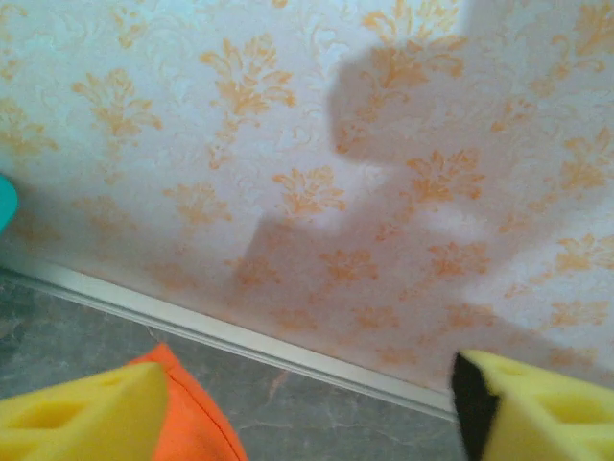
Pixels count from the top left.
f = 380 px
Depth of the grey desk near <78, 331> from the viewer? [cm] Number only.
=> 36.3
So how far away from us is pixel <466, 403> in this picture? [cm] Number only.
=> 8.9
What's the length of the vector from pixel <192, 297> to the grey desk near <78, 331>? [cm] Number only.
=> 11.4
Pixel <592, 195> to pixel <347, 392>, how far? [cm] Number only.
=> 32.8
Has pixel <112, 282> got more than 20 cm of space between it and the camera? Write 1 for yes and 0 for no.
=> 1
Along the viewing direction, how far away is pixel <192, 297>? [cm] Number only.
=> 42.1
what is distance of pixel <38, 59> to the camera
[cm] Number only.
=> 23.0
